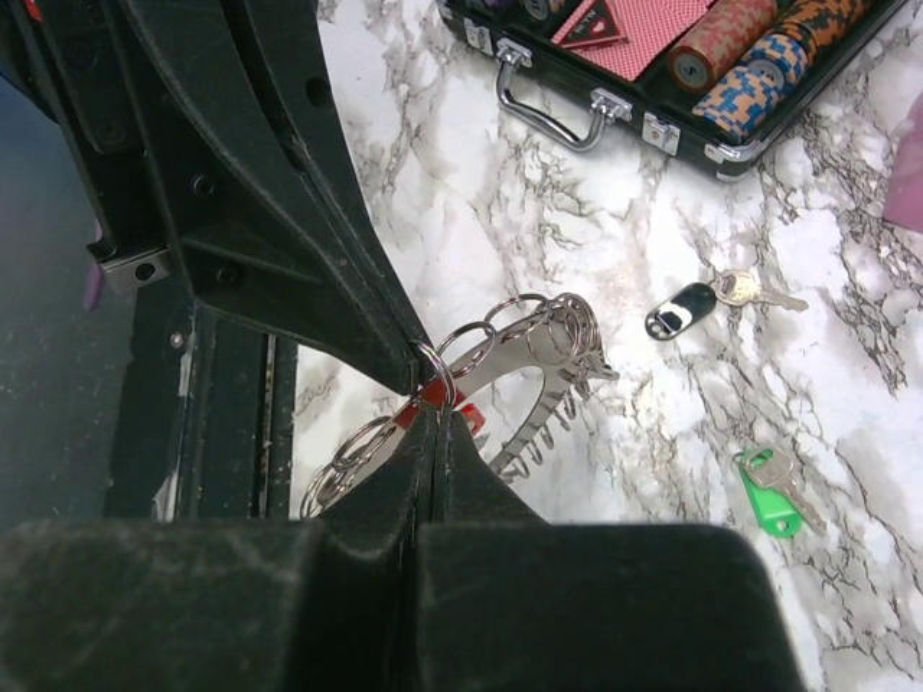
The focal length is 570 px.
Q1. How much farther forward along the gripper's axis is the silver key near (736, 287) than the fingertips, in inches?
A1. I'd say 7.0 inches.

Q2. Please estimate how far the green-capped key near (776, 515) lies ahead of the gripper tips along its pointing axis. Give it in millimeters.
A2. Roughly 46 millimeters.

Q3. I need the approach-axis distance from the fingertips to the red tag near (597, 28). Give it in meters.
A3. Close to 0.385 meters.

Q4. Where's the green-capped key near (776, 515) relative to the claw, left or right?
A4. Right.

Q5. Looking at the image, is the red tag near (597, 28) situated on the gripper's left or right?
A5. Right, no doubt.

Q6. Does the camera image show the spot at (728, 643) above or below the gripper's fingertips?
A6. The spot at (728, 643) appears below the gripper's fingertips in the camera image.

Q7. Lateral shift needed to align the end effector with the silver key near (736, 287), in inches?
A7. Roughly 7.1 inches to the right.

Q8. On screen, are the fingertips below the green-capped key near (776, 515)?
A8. No.

